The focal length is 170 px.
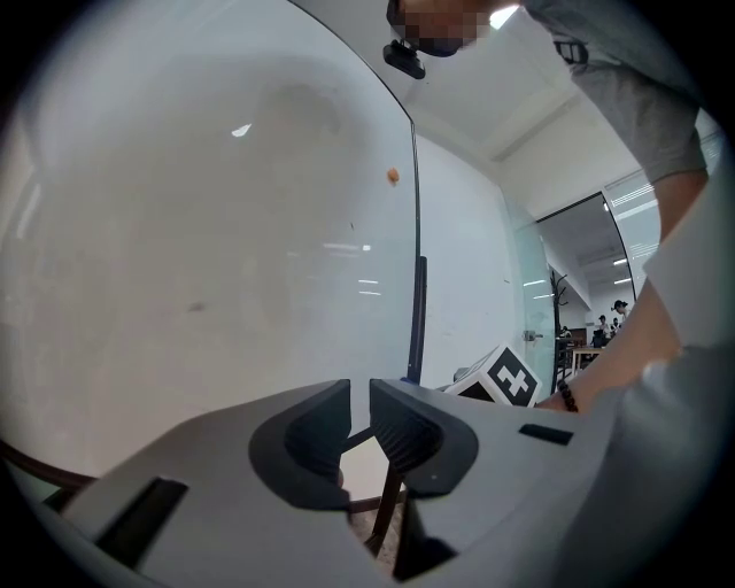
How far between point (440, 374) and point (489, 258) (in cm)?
86.9

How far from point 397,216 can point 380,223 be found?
69mm

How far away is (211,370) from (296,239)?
0.448ft

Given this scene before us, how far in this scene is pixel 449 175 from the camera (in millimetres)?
1070

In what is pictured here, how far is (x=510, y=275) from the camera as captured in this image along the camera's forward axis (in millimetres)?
1150

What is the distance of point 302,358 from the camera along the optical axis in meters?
0.16

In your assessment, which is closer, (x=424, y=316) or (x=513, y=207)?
(x=424, y=316)

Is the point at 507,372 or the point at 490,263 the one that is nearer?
the point at 507,372

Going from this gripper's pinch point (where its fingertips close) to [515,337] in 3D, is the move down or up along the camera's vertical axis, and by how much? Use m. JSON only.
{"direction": "down", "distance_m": 0.288}

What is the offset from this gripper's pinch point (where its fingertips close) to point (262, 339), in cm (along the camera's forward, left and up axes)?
(2.2, 9.7, 1.4)

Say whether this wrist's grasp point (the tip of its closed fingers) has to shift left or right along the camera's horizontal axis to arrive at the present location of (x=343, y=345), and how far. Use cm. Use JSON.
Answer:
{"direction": "left", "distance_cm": 3.5}

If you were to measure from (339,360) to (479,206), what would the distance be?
1507 mm

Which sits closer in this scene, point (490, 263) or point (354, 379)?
point (354, 379)

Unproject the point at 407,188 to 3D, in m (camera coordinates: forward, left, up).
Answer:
(0.361, -0.093, 0.242)

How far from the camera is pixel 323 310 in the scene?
0.600ft

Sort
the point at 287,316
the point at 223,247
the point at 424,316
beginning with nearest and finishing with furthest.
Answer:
the point at 223,247 < the point at 287,316 < the point at 424,316

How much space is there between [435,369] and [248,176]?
952 millimetres

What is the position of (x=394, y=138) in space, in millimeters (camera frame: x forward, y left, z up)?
(344, -68, 386)

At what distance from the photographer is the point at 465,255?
3.202 ft

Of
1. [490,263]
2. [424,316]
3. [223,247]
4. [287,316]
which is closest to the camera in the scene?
[223,247]

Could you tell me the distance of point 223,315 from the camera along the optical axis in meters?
0.11

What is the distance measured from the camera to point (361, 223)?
23.4 centimetres

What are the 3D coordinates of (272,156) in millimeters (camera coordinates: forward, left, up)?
(135, 95, 137)

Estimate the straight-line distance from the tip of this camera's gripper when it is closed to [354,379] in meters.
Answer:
0.12

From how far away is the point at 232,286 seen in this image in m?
0.12

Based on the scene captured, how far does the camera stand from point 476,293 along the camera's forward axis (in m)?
0.97

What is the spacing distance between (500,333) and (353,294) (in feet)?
4.17
